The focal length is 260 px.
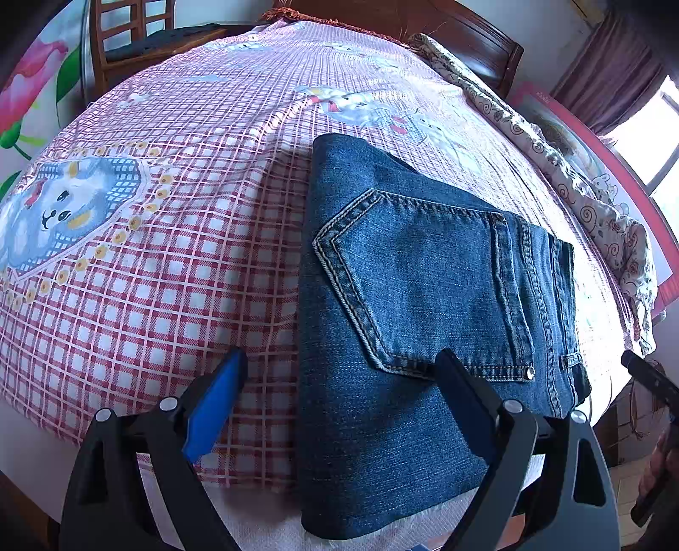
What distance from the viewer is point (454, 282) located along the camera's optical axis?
0.440 ft

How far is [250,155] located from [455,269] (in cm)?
16.8

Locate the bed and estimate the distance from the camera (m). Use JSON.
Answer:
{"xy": [149, 271], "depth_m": 0.110}

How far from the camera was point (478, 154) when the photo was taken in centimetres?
38.2

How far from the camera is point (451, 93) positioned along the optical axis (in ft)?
2.262

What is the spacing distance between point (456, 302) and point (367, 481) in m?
0.097

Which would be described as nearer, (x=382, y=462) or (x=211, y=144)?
(x=382, y=462)

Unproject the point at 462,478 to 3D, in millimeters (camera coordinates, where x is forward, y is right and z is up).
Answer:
(85, 56, -88)

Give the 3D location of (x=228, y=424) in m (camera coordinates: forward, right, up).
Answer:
(0.095, -0.048, -0.061)

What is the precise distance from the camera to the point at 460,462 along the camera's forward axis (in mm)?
89

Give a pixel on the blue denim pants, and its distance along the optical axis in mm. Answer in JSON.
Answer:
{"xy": [407, 322], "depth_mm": 114}

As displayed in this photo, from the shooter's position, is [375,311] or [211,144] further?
[211,144]

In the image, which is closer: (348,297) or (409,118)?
(348,297)

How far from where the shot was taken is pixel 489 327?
12.8 centimetres

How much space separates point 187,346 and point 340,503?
9.2cm

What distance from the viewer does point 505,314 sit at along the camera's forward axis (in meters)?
0.136

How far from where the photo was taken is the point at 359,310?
0.107 meters

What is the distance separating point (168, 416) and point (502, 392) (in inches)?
5.96

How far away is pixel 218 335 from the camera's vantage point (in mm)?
111
